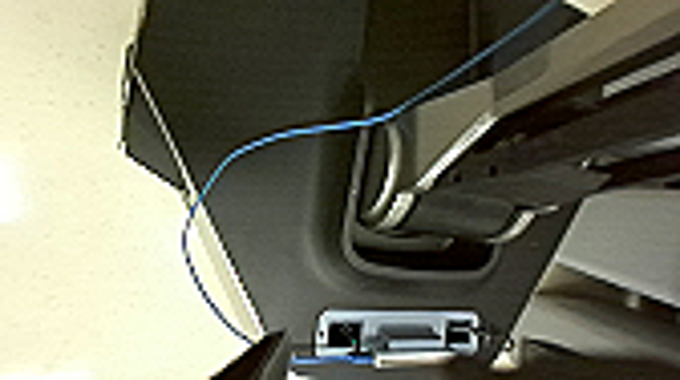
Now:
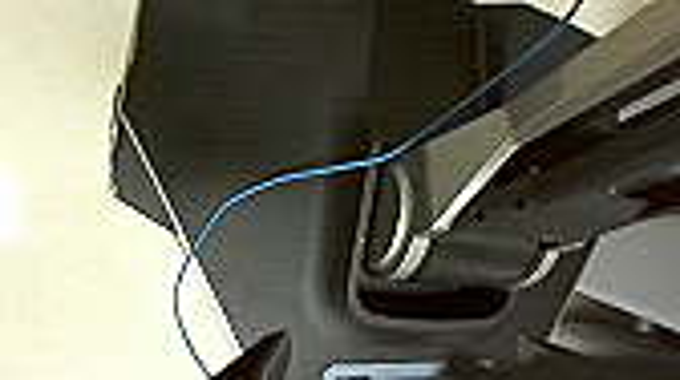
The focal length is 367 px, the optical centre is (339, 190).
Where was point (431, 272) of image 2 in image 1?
[415, 225]
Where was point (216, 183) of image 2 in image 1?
[221, 138]
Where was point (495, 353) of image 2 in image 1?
[481, 305]
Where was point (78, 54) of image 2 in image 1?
[86, 25]
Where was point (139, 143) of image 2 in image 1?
[151, 98]
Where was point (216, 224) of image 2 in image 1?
[220, 176]
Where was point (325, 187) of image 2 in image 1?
[321, 145]
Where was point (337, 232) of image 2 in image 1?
[333, 186]
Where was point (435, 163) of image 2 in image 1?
[422, 117]
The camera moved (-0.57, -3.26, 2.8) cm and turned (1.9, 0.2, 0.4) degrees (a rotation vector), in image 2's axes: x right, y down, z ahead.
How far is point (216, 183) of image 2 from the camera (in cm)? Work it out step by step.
In image 1: (221, 138)
Lens distortion: small
Corrected for the turn = (221, 138) rotated by (-1.9, -0.2, -0.4) degrees = (220, 151)
Disparity in y = 151 - 183 = -32 px
Pixels from centre = 151 - 190 = -39 px
Depth = (focal length × move down - pixels from centre × move ahead) / disparity = (367 × (-3.26) - (-39) × 2.8) / (-32) = (-1196.42 - (-109.2)) / (-32) = -1087.22 / (-32) = 34.0 cm
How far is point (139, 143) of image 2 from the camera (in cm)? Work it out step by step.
In image 1: (151, 98)
Lens distortion: small
Corrected for the turn = (151, 98) rotated by (-1.9, -0.2, -0.4) degrees = (150, 112)
Disparity in y = 112 - 143 = -31 px
Pixels from centre = 112 - 190 = -78 px
Depth = (focal length × move down - pixels from centre × move ahead) / disparity = (367 × (-3.26) - (-78) × 2.8) / (-31) = (-1196.42 - (-218.4)) / (-31) = -978.02 / (-31) = 31.5 cm
